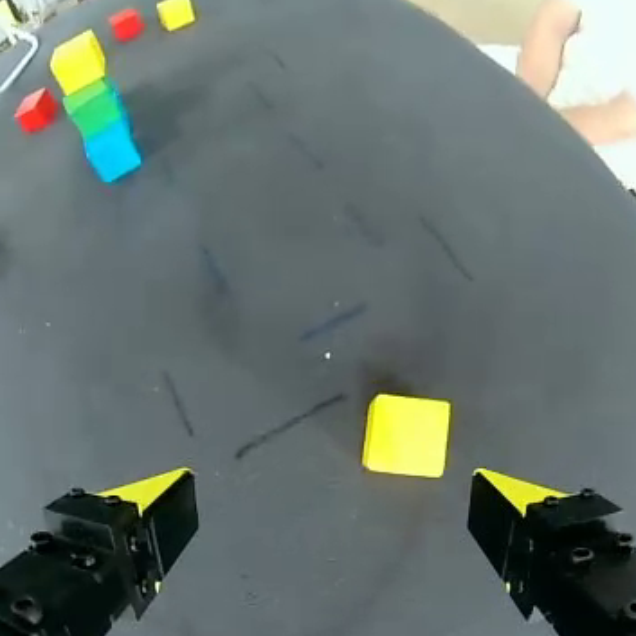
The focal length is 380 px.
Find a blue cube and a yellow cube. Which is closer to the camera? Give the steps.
Blue cube: pixel (112, 152), depth ~ 19.1 cm
Yellow cube: pixel (404, 444), depth ~ 14.1 cm
Compare the depths: 14.1 < 19.1
Closer to the camera: yellow cube
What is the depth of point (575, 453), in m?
0.169
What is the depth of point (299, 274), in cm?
19.1
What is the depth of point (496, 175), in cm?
21.5
